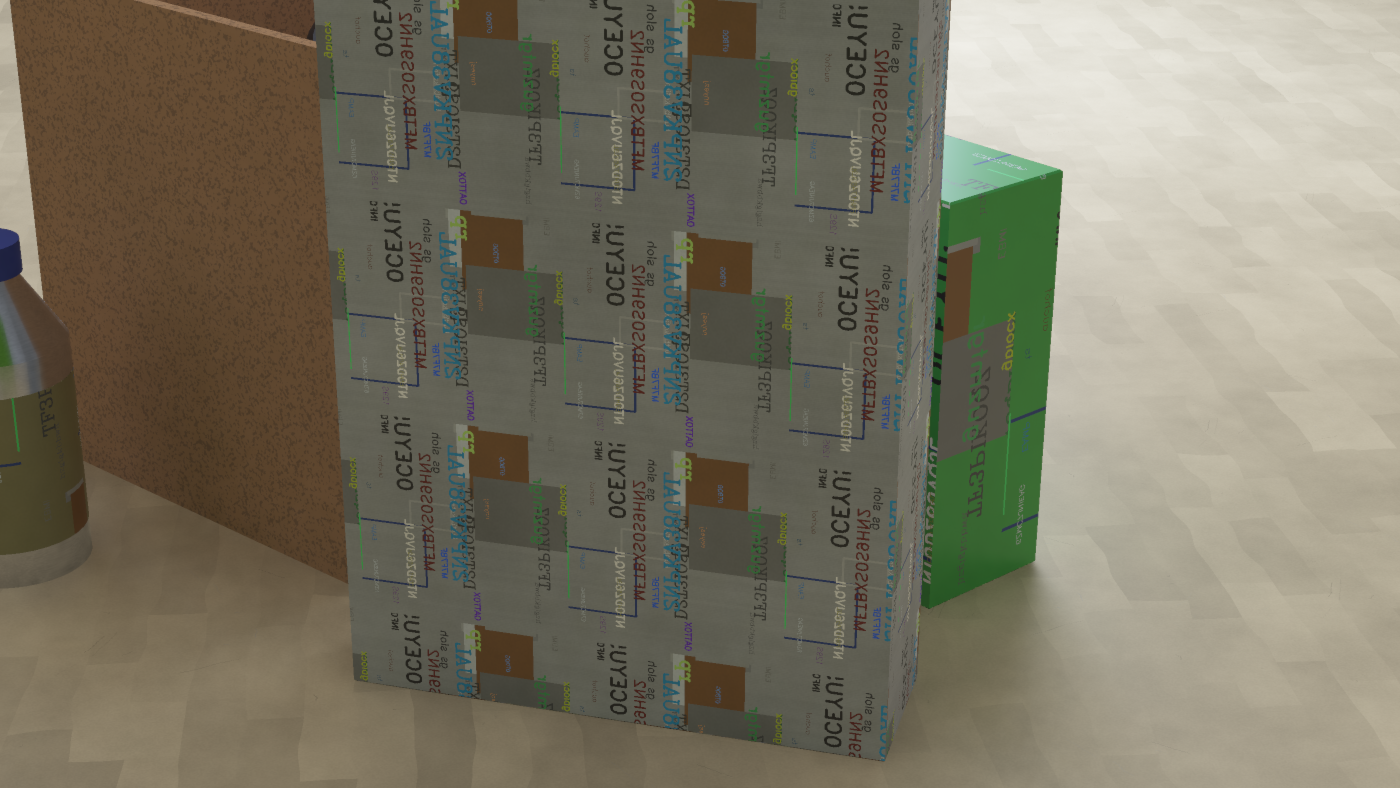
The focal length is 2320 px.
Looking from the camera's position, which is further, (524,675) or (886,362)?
(524,675)

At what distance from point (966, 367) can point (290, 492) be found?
0.910 feet

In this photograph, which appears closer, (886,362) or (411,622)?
(886,362)

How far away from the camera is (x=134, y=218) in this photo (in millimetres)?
953

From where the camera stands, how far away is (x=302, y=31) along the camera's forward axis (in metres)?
1.08

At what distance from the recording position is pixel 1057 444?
106.0 centimetres

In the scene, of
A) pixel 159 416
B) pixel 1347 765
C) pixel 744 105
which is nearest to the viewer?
pixel 744 105

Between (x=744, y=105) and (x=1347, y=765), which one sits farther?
(x=1347, y=765)

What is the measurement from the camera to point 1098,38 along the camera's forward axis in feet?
5.70

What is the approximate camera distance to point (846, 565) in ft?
2.58

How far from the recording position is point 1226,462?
3.424ft

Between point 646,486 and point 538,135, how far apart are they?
0.417ft

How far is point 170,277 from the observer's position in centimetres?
94.9

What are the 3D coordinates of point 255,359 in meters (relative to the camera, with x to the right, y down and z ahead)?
(-0.178, -0.014, 0.927)

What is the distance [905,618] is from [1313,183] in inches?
27.60

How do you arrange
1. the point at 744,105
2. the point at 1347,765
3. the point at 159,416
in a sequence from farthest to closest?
the point at 159,416 > the point at 1347,765 > the point at 744,105

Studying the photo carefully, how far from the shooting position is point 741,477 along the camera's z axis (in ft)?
2.57

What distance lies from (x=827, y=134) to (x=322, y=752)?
283mm

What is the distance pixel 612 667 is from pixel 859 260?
18.3 centimetres

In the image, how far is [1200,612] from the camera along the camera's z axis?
0.91 m

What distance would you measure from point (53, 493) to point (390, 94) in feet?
0.85

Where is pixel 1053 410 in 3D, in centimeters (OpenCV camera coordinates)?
(16.7, 0.8, 109.6)

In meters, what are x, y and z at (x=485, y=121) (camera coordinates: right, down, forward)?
(-0.070, -0.089, 0.759)
